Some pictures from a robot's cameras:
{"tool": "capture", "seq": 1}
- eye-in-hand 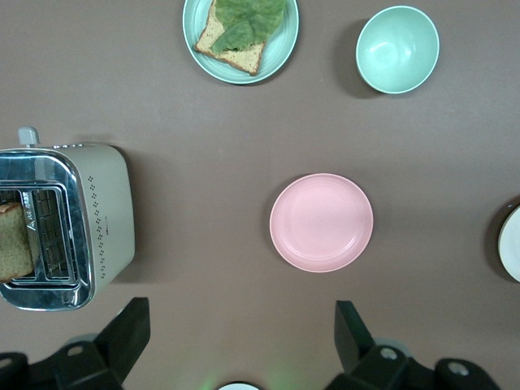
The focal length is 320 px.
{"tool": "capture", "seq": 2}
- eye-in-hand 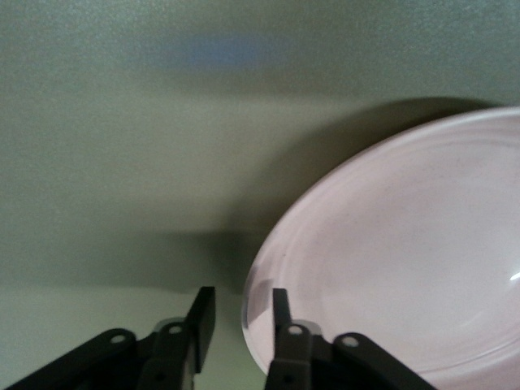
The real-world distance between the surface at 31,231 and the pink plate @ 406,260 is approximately 7.4 in.
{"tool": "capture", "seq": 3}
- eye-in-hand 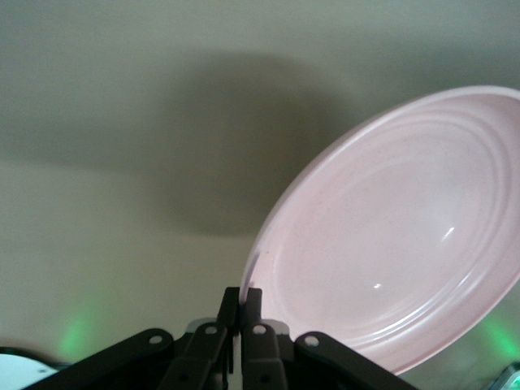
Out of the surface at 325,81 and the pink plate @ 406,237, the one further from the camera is the surface at 325,81.
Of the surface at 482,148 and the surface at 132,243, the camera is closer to the surface at 482,148.
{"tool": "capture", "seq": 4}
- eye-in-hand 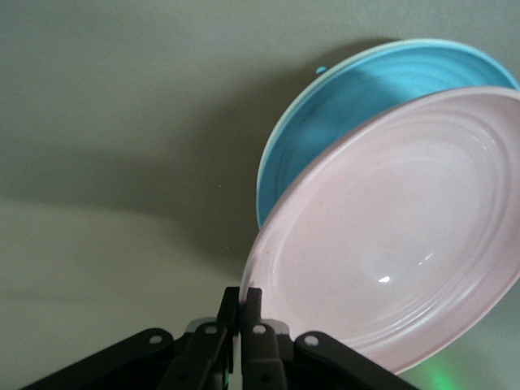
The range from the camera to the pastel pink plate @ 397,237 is 7.5 in.
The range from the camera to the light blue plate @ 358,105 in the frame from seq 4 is 8.2 in.
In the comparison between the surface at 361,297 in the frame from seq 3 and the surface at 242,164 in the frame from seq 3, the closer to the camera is the surface at 361,297 in the frame from seq 3.
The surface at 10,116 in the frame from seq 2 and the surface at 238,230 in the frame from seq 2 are 4.1 in apart.
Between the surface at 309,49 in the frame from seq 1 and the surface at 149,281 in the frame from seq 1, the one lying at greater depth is the surface at 149,281 in the frame from seq 1.
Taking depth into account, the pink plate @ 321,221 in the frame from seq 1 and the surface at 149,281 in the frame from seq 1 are 15.0 in apart.
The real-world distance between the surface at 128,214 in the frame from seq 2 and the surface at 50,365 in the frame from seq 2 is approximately 2.7 in.
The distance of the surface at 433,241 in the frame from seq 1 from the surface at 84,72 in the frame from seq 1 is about 29.5 in.
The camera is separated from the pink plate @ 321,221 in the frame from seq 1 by 24.6 in.
